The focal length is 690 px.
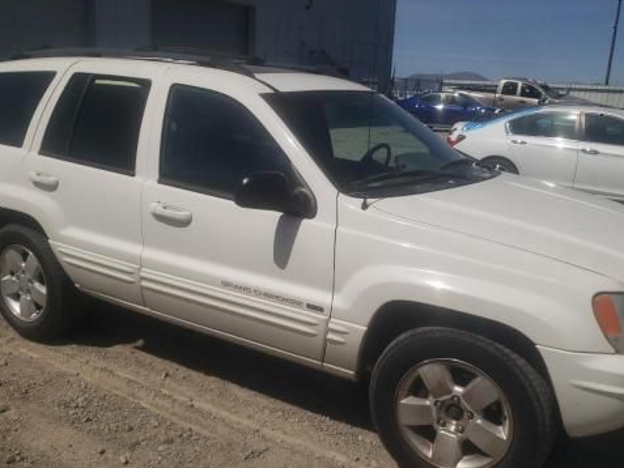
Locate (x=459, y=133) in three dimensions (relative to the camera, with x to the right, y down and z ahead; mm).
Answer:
(2298, -1553, 10677)

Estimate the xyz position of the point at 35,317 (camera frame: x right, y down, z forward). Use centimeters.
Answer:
(-181, 55, 453)

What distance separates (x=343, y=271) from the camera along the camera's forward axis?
3.14m

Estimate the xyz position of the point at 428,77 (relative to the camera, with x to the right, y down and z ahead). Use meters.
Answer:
(6.77, -9.07, 40.06)

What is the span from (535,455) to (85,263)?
8.92ft

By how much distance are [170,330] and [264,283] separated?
1776mm

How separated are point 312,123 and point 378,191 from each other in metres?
0.57

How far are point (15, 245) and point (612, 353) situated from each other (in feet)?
11.9

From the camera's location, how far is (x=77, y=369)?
4.20 metres

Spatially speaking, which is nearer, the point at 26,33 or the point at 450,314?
the point at 450,314

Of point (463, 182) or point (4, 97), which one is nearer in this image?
point (463, 182)

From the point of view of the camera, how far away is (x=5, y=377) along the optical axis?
4.06m

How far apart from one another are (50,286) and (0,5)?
14.3 meters

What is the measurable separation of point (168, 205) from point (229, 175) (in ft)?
1.28

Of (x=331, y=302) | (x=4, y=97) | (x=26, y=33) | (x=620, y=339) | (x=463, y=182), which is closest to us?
(x=620, y=339)

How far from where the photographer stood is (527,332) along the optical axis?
270cm

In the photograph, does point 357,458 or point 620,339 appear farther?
point 357,458

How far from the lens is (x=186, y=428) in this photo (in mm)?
3541

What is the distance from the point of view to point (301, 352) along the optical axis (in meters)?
3.36

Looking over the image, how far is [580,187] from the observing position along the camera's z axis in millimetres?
9652

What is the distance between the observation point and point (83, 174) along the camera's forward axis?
407 cm

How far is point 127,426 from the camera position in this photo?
139 inches

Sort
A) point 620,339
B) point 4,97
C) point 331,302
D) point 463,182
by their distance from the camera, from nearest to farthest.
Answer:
point 620,339 → point 331,302 → point 463,182 → point 4,97
